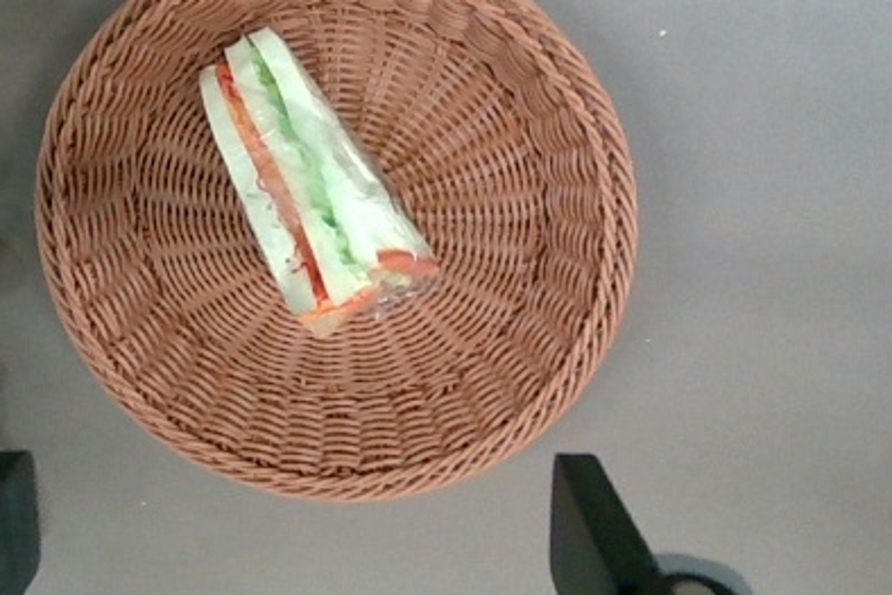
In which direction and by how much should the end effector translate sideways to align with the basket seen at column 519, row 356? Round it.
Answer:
9 cm right to line up with the basket seen at column 519, row 356.
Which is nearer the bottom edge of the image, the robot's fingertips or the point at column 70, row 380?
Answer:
The robot's fingertips are closer to the bottom edge than the point at column 70, row 380.
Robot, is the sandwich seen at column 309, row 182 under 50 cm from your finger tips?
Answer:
Yes
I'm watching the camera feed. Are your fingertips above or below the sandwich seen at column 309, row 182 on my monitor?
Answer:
The fingertips appear below the sandwich seen at column 309, row 182 in the camera image.
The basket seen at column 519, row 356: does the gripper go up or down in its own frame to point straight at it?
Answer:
In the gripper's own frame, pointing straight at the basket seen at column 519, row 356 requires the gripper to move down.
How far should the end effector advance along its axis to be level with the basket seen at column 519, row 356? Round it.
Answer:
Close to 29 cm.
